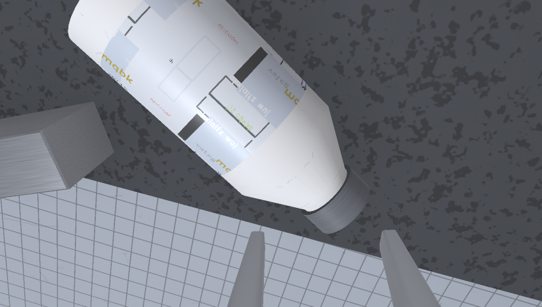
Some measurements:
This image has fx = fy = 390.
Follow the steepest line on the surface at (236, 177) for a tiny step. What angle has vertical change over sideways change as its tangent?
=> 30 degrees
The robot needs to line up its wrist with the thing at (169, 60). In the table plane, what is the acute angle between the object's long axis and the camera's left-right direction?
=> 44 degrees
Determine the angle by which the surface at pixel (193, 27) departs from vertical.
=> 49 degrees
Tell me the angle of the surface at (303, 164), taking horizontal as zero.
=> 37 degrees
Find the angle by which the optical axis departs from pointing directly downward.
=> 26 degrees
